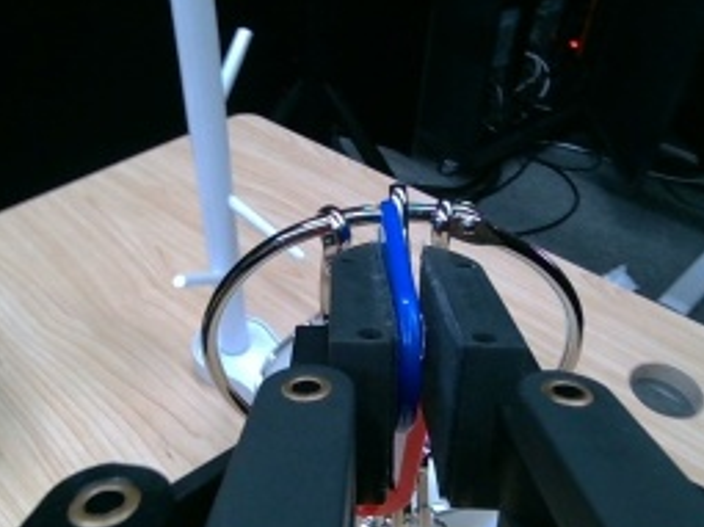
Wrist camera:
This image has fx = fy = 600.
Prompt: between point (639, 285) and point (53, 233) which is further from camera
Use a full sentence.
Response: Between point (639, 285) and point (53, 233), the object deeper in the scene is point (639, 285).

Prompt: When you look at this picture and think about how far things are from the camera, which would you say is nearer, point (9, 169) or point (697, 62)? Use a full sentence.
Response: Of the two, point (9, 169) and point (697, 62), the one nearest the camera is point (9, 169).

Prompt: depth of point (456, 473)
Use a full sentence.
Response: Point (456, 473) has a depth from the camera of 8.1 centimeters.

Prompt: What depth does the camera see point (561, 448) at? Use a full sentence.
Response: The picture puts point (561, 448) at a depth of 6.2 centimeters.

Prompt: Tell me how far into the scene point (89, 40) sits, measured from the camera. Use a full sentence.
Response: The distance between the lens and point (89, 40) is 108.4 centimeters.

